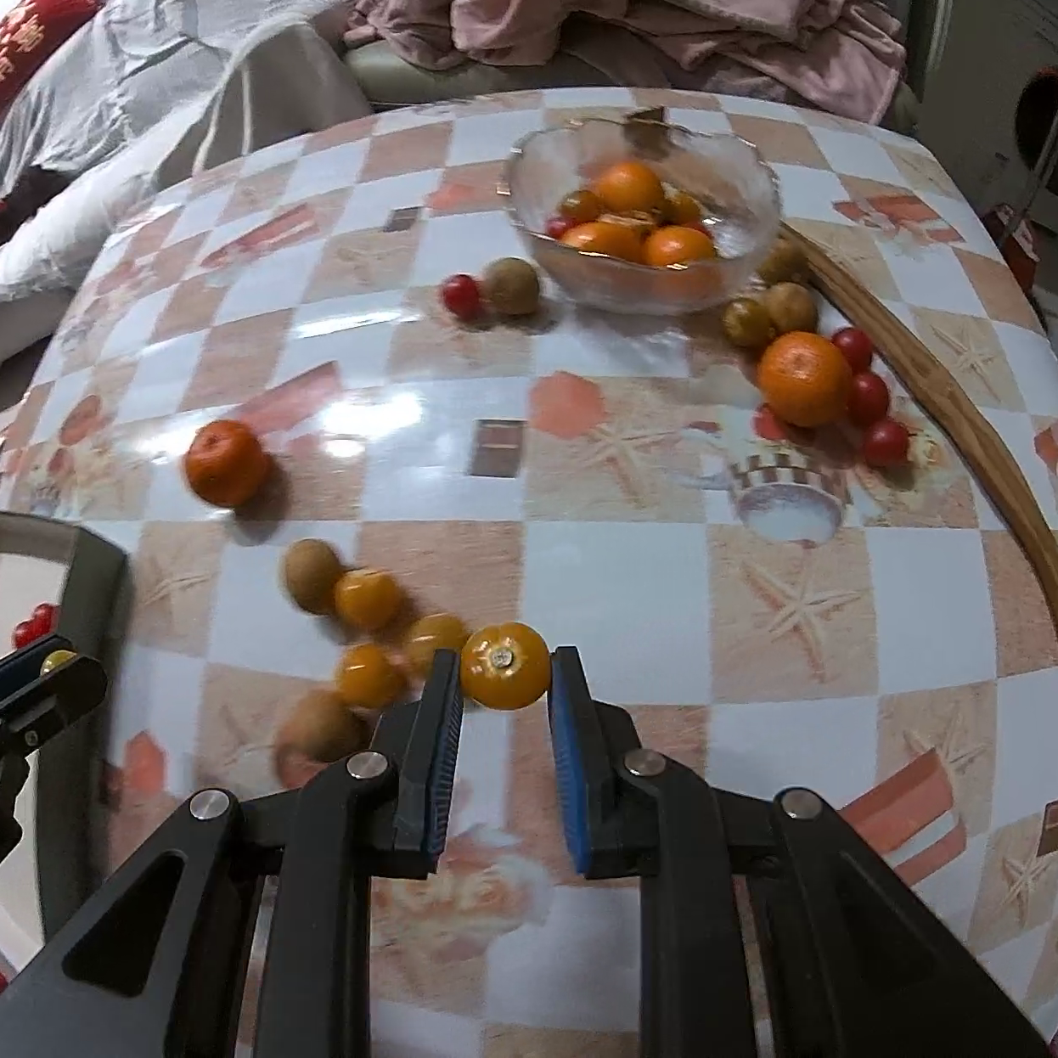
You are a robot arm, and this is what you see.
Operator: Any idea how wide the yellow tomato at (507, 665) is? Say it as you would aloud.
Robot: two centimetres
